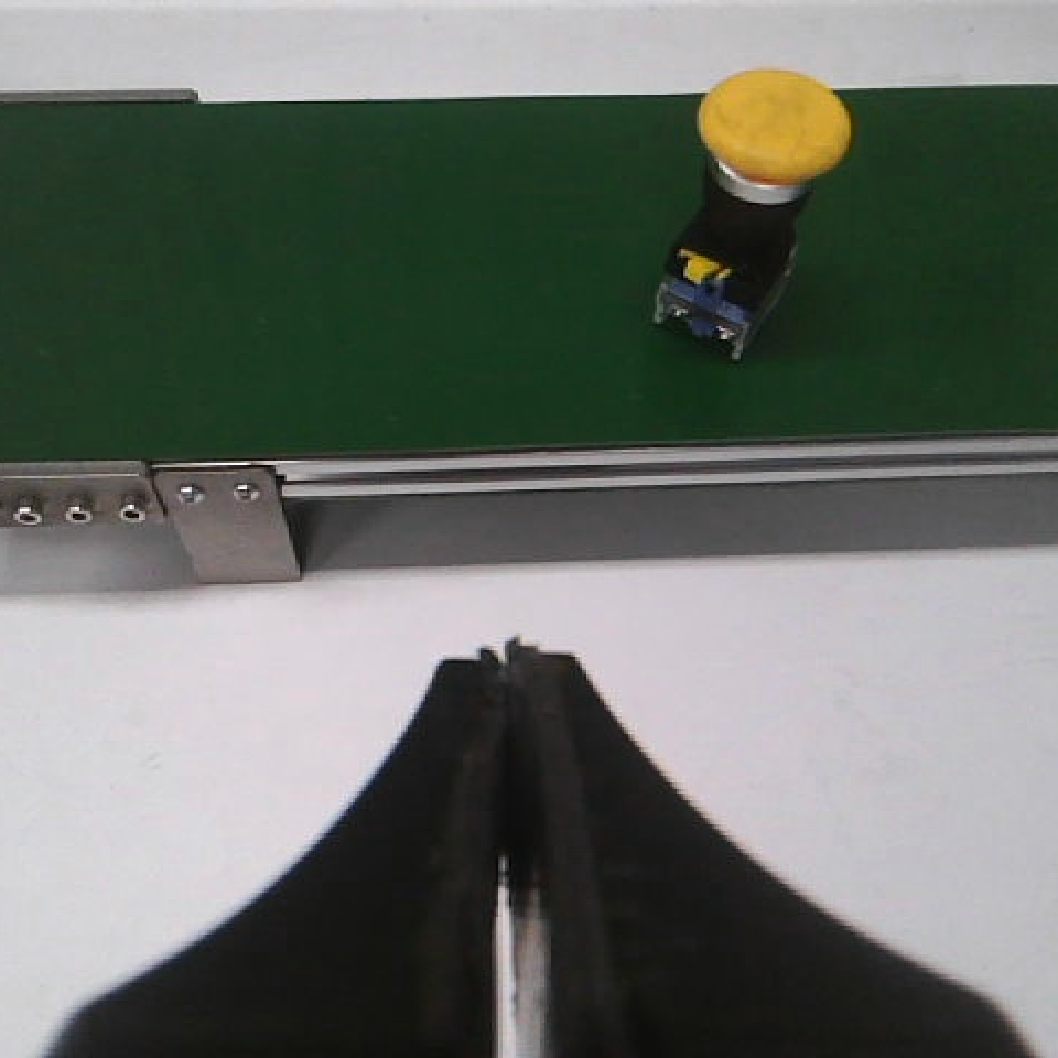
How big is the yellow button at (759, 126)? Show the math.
Actual size ≈ 3.8 cm
Endpoints: (699, 126), (849, 126)
Size in the image = 849 − 699 = 150 px
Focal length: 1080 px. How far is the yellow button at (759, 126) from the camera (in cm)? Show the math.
Distance = focal length × actual size / size in the image = 1080 × 3.8 / 150 = 27.4 cm
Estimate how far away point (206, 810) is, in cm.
32.4
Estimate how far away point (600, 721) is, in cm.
10.1
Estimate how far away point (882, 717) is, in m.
0.343
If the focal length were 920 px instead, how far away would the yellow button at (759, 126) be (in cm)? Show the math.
Distance = focal length × actual size / size in the image = 920 × 3.8 / 150 = 23.3 cm
